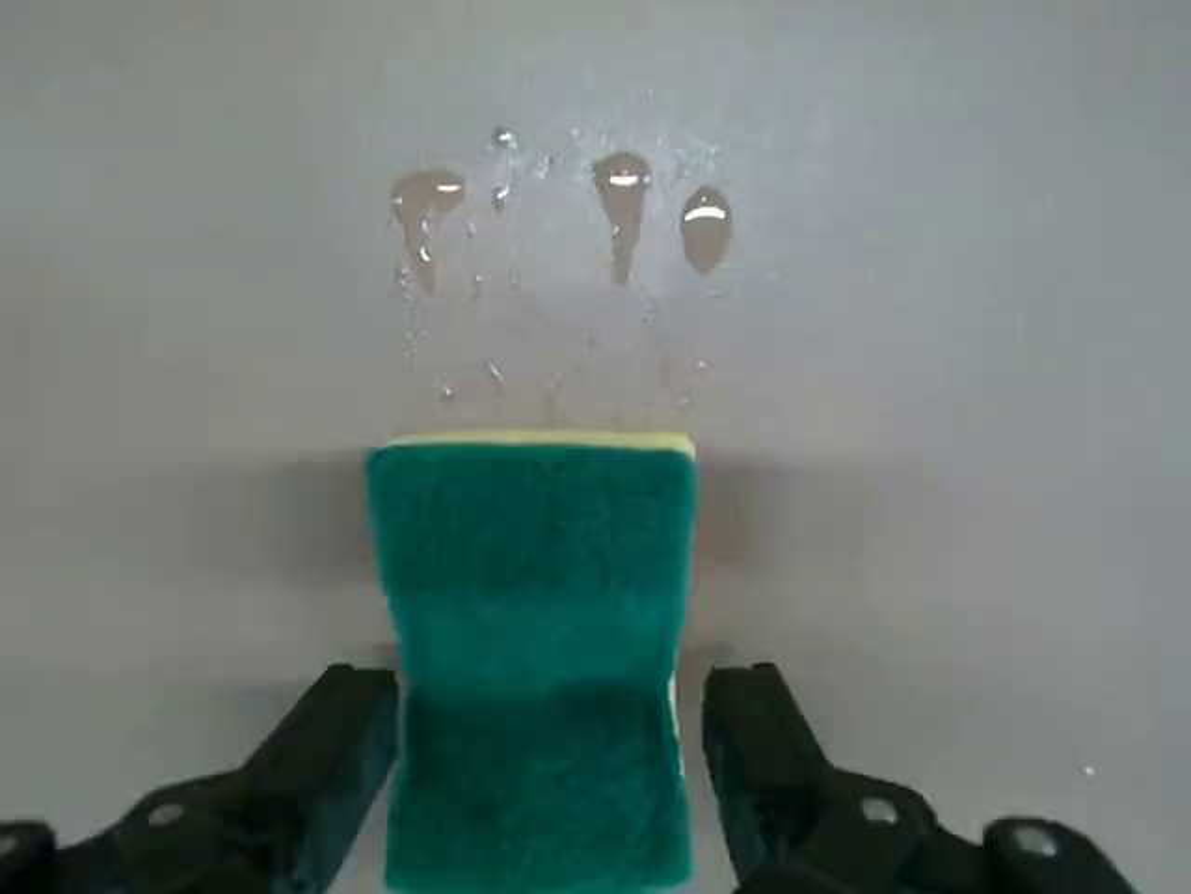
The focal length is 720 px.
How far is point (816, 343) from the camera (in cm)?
16.8
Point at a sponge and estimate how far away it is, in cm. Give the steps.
Position in the image: (535, 548)
Edge pixels: (404, 663), (674, 663)
Apparent size = 674 − 404 = 270 px
Actual size ≈ 5.6 cm
Depth = focal length × actual size / apparent size = 720 × 5.6 / 270 = 14.9 cm
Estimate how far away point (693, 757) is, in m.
0.184
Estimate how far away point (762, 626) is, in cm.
17.9
